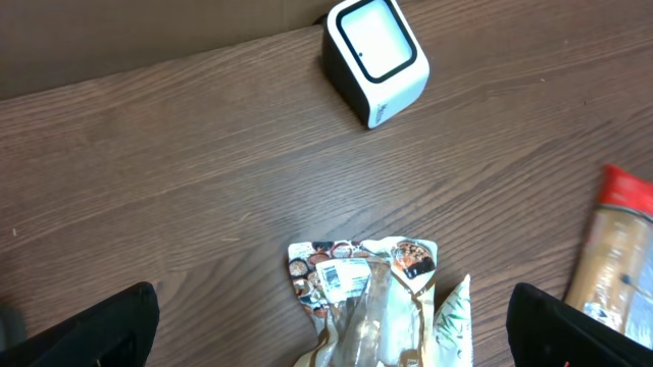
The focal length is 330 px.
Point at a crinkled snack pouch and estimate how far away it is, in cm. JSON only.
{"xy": [372, 300], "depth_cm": 31.0}
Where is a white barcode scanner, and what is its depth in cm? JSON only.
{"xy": [377, 56], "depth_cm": 35.1}
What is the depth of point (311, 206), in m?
0.374
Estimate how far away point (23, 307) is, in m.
0.320
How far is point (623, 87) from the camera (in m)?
0.464
